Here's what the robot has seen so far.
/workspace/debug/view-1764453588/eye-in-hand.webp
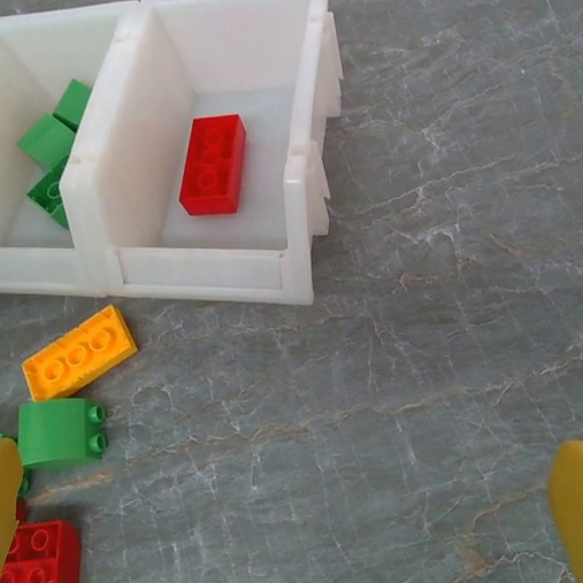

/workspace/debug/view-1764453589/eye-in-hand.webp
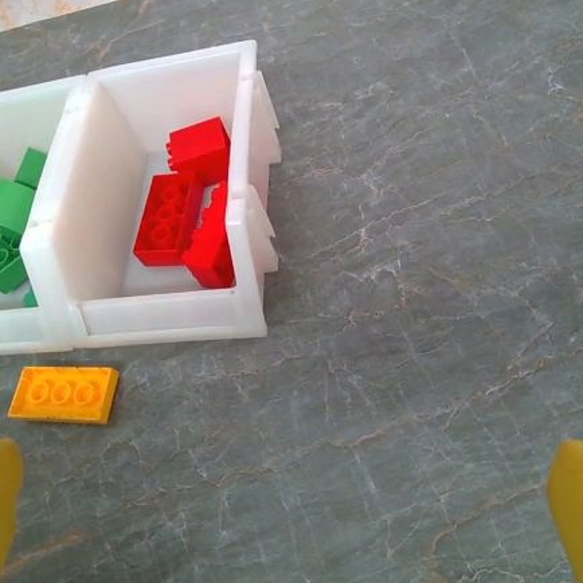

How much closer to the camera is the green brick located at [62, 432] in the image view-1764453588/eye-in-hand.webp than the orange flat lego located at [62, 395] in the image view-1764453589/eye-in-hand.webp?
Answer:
4.5 cm
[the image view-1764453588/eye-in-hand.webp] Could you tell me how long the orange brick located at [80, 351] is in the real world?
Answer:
About 6.7 cm
